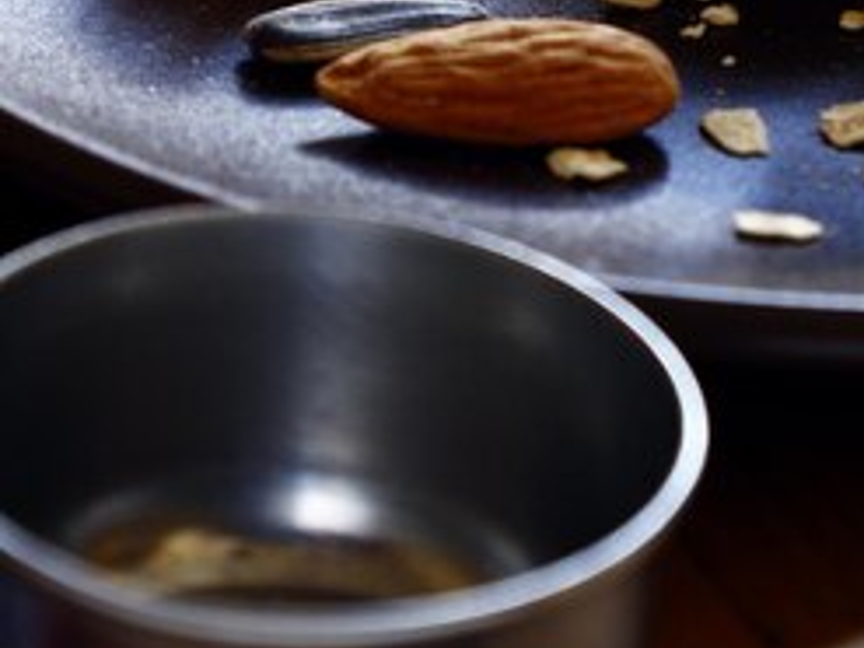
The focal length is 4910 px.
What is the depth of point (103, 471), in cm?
28.8
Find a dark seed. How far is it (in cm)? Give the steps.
Pixel: (348, 22)
Edges: (246, 40), (480, 8)
Size in the image = sqrt((480 - 246)^2 + (40 - 8)^2) = 236 px
True size: about 1.6 cm
Distance = focal length * true size / size in the image = 4910 * 1.6 / 236 = 33.3 cm
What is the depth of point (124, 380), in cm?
28.7
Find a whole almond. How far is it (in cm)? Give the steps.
Pixel: (508, 82)
Edges: (316, 82), (676, 82)
Size in the image = 676 - 316 = 360 px
True size: about 2.3 cm
Distance = focal length * true size / size in the image = 4910 * 2.3 / 360 = 31.4 cm
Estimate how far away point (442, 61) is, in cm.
31.6
